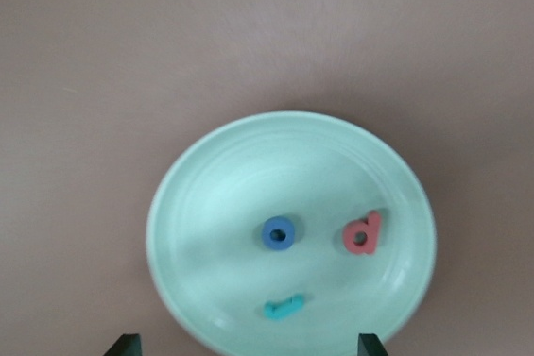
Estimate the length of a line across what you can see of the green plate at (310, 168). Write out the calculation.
Real span ≈ 19.4 cm
Edge pixels: (146, 241), (435, 241)
Span in the image = 435 - 146 = 289 px
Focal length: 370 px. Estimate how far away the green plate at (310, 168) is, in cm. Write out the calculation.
Depth = focal length · real span / span in the image = 370 · 19.4 / 289 = 24.8 cm
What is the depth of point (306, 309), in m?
0.287
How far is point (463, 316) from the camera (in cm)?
28.9
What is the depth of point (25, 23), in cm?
23.5
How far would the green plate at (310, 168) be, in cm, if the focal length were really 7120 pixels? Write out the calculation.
Depth = focal length · real span / span in the image = 7120 · 19.4 / 289 = 478.0 cm
